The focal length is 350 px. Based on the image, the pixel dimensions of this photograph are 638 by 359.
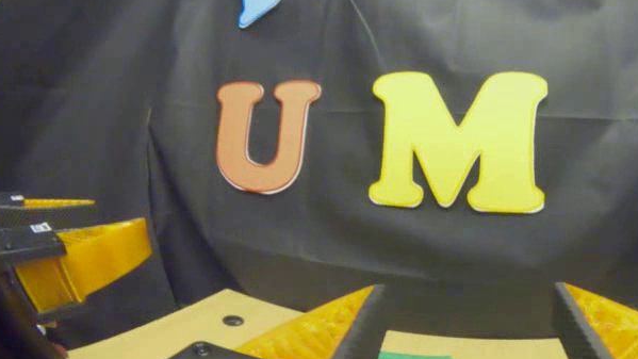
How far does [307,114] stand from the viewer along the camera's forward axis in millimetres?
771

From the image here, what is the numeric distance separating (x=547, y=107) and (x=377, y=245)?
471 millimetres

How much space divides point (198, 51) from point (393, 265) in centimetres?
87.8

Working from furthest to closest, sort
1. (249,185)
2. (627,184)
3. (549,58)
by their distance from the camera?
1. (249,185)
2. (549,58)
3. (627,184)

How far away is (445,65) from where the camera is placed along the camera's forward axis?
2.061ft

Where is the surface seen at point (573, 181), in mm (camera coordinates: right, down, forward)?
(460, 15, 501)

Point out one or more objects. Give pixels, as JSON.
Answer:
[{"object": "wooden table", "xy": [197, 332]}]

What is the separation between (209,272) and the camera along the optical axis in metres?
0.944

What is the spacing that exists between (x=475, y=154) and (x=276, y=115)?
0.466 m

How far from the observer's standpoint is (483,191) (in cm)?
58.7

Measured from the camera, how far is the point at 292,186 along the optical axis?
2.581 ft

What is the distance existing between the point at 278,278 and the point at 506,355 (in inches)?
21.82

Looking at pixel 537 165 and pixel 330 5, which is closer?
pixel 537 165

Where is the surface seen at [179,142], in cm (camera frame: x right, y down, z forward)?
(-43.1, -10.5, 96.0)

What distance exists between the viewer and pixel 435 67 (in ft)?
2.097

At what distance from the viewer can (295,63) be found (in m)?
0.796

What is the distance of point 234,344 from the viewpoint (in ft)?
2.157

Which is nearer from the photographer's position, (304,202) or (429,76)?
(429,76)
